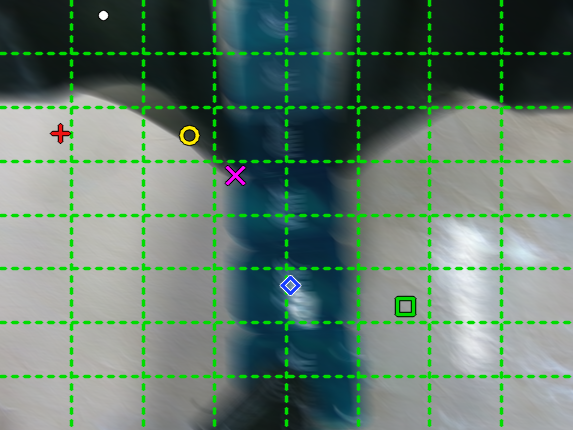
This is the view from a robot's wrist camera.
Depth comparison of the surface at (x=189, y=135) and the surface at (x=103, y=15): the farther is the surface at (x=189, y=135).
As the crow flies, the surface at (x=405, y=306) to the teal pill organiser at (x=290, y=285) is 5 cm.
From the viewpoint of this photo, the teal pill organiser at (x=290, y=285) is 12 cm away.
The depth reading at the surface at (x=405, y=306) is 13 cm.
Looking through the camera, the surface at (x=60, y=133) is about 19 cm away.
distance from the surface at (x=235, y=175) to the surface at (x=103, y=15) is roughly 12 cm
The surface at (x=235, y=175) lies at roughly 16 cm from the camera.
